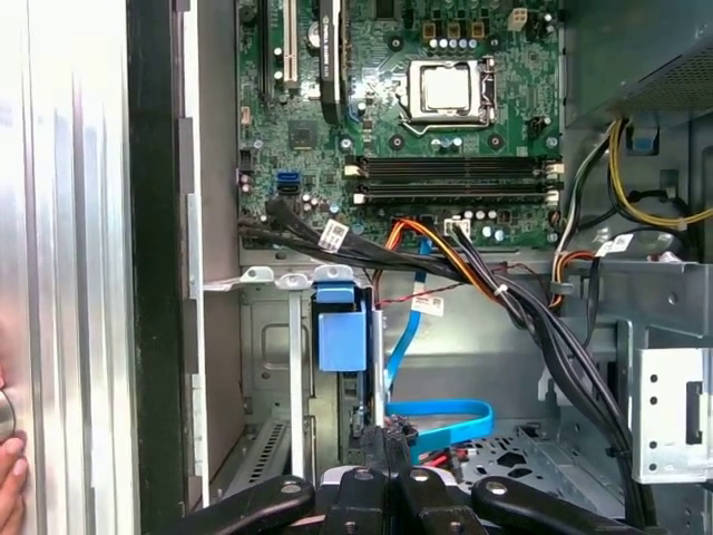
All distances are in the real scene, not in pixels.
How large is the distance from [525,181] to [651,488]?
0.691 feet

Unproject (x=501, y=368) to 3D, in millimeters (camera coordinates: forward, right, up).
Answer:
(359, 120, -77)

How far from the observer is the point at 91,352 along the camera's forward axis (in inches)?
14.08

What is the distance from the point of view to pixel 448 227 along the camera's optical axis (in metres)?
0.31

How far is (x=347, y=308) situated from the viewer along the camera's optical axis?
0.20 m

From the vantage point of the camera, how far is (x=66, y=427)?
1.183ft

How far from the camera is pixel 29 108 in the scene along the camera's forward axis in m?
0.35

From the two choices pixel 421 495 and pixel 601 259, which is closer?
pixel 421 495

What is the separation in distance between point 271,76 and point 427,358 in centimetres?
25.0

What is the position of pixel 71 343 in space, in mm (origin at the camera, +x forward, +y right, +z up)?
(357, -231, -57)

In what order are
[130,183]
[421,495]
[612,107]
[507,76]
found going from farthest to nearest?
[507,76] → [612,107] → [130,183] → [421,495]

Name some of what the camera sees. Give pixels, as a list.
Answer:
- blue flat cable (472,428)

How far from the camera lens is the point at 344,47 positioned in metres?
0.27

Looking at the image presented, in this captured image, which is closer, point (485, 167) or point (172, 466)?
point (172, 466)

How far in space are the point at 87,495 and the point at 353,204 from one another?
0.32 m

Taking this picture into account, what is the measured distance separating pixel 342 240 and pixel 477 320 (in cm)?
15.2

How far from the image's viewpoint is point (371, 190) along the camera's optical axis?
0.32 meters

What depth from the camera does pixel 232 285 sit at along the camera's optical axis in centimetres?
20.1
